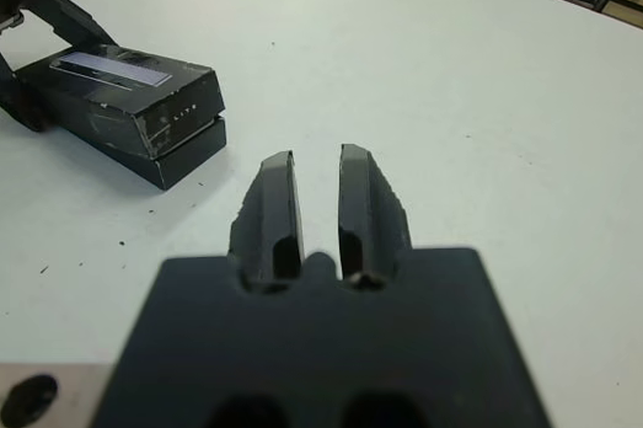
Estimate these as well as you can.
Could you tell me the width of the small black-walled box located at (x=146, y=108)?
A: 62 millimeters B: 34 millimeters
=> A
What is the depth value of the small black-walled box located at (x=146, y=108)?
A: 173 millimeters B: 260 millimeters C: 392 millimeters D: 115 millimeters
=> A
How long do you think the small black-walled box located at (x=146, y=108) is?
A: 114 millimeters B: 1016 millimeters C: 236 millimeters D: 490 millimeters
=> A
